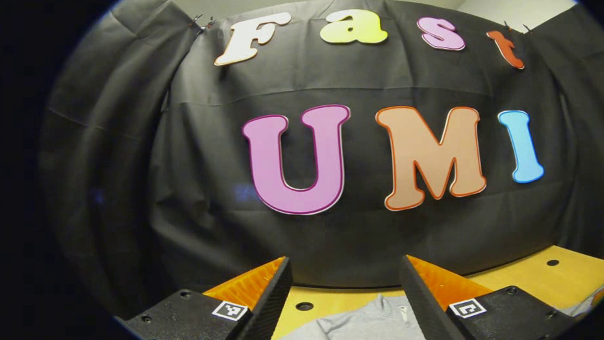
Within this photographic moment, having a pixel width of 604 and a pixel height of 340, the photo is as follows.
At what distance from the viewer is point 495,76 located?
43.0cm

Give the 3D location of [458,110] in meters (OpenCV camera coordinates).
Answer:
(0.453, -0.204, 0.464)

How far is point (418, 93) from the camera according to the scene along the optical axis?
0.508 metres

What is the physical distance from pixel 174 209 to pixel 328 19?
98.6cm

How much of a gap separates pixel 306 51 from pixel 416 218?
712 mm

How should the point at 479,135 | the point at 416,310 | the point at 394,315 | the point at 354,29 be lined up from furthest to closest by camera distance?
the point at 354,29 > the point at 479,135 > the point at 394,315 > the point at 416,310

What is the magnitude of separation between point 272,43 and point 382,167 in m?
0.653

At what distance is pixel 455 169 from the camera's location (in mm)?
456

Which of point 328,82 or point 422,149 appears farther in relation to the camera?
point 328,82

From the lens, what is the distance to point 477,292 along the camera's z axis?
60 mm

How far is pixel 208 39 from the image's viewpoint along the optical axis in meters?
0.736

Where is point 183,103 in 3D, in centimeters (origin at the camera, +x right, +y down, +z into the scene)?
(-46.2, -27.2, 65.9)

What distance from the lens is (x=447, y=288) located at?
75 mm

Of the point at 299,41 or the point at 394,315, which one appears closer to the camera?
the point at 394,315

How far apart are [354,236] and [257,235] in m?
0.293

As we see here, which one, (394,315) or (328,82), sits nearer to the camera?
(394,315)

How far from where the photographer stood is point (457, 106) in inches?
18.47

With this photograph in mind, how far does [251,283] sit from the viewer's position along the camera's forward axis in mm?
108

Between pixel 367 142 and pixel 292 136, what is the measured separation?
0.214 meters

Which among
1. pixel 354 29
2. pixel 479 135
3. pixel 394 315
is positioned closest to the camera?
pixel 394 315

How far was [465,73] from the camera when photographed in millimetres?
470

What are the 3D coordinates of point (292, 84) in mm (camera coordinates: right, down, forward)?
(-41, -307, 612)

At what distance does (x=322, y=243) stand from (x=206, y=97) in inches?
27.13
